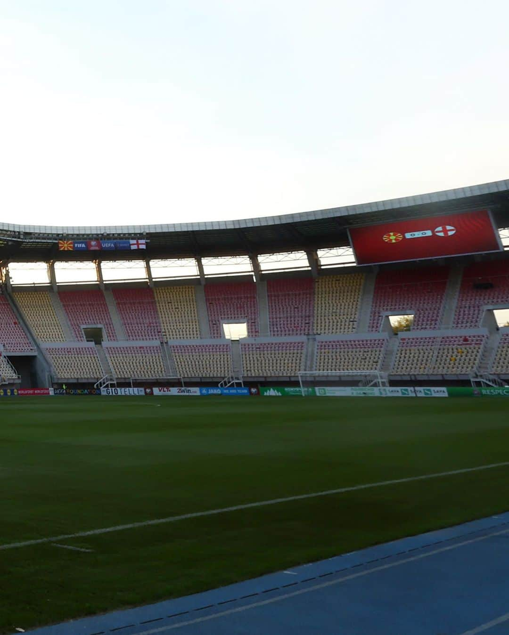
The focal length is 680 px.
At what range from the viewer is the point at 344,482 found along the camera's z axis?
556 inches

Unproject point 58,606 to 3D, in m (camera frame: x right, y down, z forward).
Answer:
(-1.90, 2.80, 6.56)

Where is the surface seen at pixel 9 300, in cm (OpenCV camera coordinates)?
(-2743, -193, 7581)

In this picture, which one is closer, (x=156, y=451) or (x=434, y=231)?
(x=156, y=451)

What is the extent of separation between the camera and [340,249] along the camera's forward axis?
234 ft

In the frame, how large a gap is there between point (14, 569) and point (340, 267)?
6648 cm

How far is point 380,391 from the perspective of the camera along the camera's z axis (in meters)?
54.8

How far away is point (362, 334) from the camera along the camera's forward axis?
66812mm

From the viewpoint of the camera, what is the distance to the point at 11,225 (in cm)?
6588

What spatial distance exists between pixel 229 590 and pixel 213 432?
62.9 ft

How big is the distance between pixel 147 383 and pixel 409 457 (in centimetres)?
5723

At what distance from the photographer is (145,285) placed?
78.8 metres

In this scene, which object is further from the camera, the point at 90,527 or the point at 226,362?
the point at 226,362

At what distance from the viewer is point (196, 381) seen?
2798 inches

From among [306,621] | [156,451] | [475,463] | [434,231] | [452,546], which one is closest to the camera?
[306,621]

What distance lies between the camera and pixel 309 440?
74.0 feet

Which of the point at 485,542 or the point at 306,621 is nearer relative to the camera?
the point at 306,621

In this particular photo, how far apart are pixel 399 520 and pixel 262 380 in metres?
58.6

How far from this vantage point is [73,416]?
36.4 meters

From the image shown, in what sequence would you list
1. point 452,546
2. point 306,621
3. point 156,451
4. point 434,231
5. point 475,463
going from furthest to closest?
point 434,231, point 156,451, point 475,463, point 452,546, point 306,621

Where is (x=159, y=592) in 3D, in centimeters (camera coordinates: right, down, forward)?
(-98, 283, 695)

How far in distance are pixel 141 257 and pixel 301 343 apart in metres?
21.3

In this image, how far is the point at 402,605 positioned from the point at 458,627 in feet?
2.09
